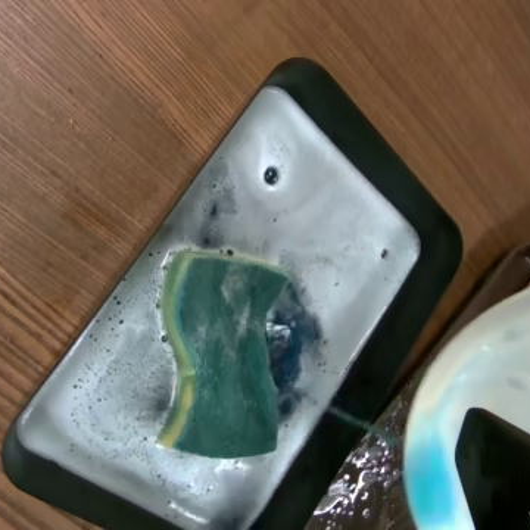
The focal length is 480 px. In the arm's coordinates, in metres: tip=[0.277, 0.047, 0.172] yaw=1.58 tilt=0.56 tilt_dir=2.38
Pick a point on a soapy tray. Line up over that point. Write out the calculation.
Soapy tray: at (118, 398)
Going straight down, the gripper lands at: (85, 305)
Error right in the picture ≈ 0.018 m
Error up in the picture ≈ -0.053 m
Picture right, in the arm's axes = (cos(yaw), sin(yaw)) = (cos(1.58), sin(1.58)) = (-0.009, 1.000)
Picture up, in the arm's axes = (-sin(yaw), cos(yaw)) = (-1.000, -0.009)
Move = error right × picture right + error up × picture up = 0.018 × (-0.009, 1.000) + (-0.053) × (-1.000, -0.009) = (0.053, 0.018) m
Goal = tip + move = (0.277, 0.047) + (0.053, 0.018) = (0.330, 0.065) m
Length of the move = √(0.053² + 0.018²) = 0.056 m
Lined up to begin with (within 0.02 m)? 0.056 ≥ 0.02, so no
